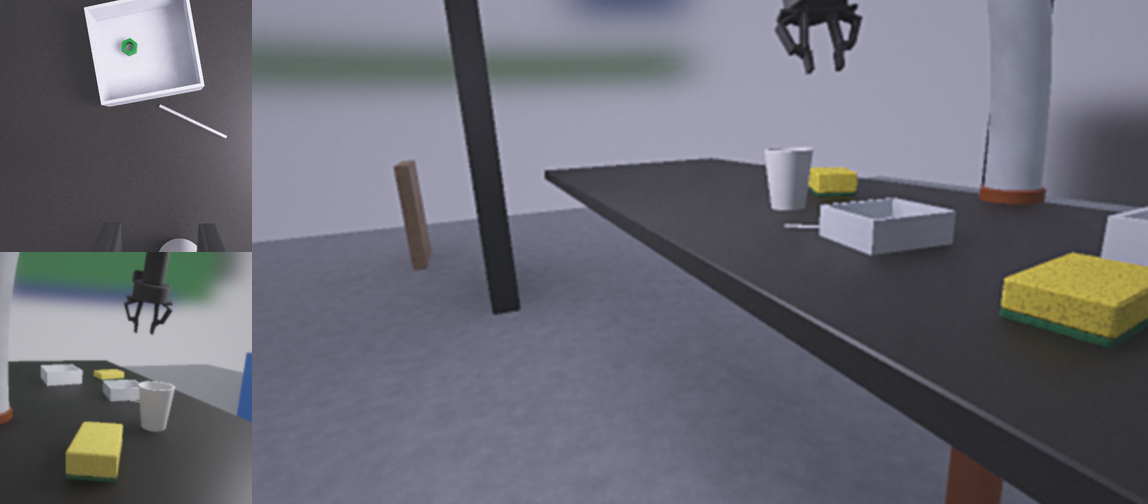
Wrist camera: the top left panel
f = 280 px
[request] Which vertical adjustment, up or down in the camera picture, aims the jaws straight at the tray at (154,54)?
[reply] The gripper should go up.
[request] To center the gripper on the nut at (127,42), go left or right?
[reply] The nut at (127,42)? left.
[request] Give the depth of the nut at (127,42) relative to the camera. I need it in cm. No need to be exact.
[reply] The depth is 31 cm.
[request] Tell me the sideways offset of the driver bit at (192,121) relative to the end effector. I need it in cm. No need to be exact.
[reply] From here, 4 cm right.
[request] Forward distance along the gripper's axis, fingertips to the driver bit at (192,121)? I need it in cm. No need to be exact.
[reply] The driver bit at (192,121): 20 cm.
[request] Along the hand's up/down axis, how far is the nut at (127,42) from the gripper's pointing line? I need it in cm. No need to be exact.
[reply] 6 cm up in the tool frame.
